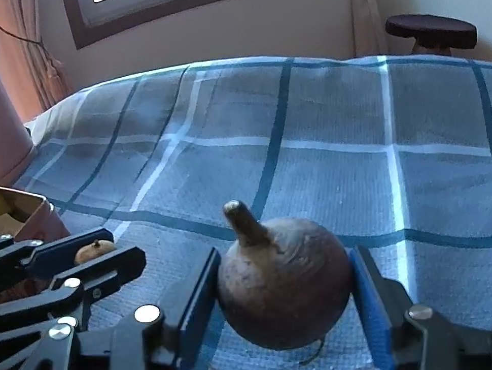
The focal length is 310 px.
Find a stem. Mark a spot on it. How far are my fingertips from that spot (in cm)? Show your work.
Where the fingertips would meet: pixel (284, 259), depth ≈ 12.9 cm
Stem: pixel (250, 233), depth ≈ 9.5 cm
Forward = object depth - fingertip depth = 9.5 - 12.9 = -3.4 cm
Right of the fingertips ≈ -1.1 cm
Down from the fingertips ≈ -1.8 cm
Distance = √(forward² + right² + down²) = √((-3.4)² + (-1.1)² + (-1.8)²) = 4.0 cm
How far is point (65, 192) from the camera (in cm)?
28.1
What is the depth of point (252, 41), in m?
1.54
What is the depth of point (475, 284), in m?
0.14
